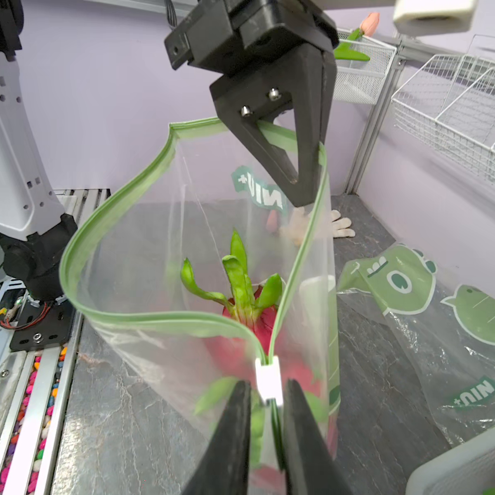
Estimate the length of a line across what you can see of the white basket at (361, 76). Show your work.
Physical size ~ 15.2 cm
Opposite edges: (356, 103), (367, 37)
Size in pixels = sqrt((367 - 356)**2 + (103 - 37)**2) = 67 px
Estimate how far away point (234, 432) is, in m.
0.07
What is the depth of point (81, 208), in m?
0.65
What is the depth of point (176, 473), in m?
0.32
